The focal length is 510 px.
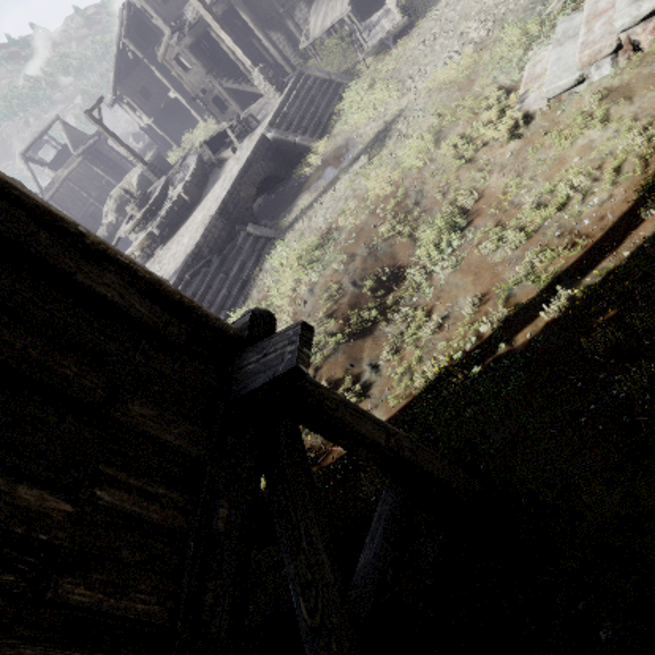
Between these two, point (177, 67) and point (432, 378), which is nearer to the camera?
point (432, 378)

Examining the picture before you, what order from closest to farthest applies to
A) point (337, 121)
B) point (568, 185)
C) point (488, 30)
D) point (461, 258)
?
1. point (568, 185)
2. point (461, 258)
3. point (488, 30)
4. point (337, 121)

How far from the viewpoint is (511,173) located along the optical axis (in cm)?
1047

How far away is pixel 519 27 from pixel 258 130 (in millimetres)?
10099

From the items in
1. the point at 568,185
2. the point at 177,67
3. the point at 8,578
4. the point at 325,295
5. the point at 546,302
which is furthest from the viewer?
the point at 177,67

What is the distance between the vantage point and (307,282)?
41.9 feet

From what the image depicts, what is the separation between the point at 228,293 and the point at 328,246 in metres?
3.79

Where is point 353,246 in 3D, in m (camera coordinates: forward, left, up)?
(12.60, -0.64, 1.97)

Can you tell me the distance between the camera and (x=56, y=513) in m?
2.28

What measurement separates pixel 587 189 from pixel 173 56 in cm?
2777

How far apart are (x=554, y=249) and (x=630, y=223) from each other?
1173 millimetres

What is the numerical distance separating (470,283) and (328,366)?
3193mm

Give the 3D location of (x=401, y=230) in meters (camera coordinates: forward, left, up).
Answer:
(12.00, -1.72, 2.24)

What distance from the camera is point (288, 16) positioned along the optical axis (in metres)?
27.3

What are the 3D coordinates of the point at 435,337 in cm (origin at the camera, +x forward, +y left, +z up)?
(913, -195, -20)

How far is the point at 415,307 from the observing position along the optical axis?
33.7ft

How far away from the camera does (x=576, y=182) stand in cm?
866

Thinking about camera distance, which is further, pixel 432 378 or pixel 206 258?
pixel 206 258

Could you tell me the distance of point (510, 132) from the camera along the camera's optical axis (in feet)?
36.4

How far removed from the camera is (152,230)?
18991mm

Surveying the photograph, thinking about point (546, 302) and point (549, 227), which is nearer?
point (546, 302)

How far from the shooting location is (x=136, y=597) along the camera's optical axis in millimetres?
2354

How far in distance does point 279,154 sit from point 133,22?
100ft
